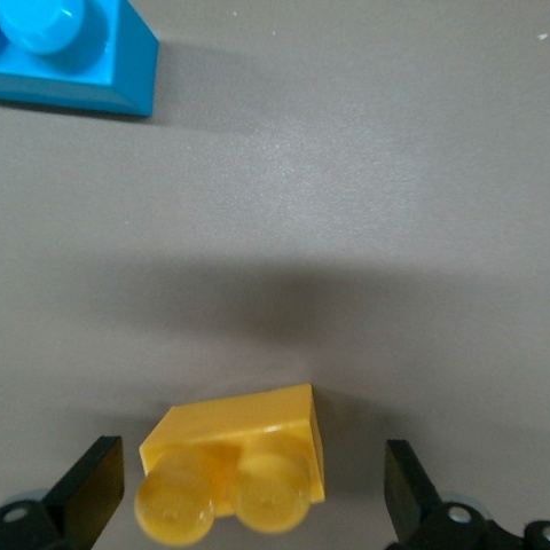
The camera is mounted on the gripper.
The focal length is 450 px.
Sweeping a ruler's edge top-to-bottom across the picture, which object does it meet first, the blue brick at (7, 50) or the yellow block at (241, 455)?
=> the blue brick
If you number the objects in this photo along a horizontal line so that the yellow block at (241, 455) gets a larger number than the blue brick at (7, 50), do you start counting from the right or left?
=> left
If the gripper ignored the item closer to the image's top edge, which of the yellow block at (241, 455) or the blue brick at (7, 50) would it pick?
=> the yellow block
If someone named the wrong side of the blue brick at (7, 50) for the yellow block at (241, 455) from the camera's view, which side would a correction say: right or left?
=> right
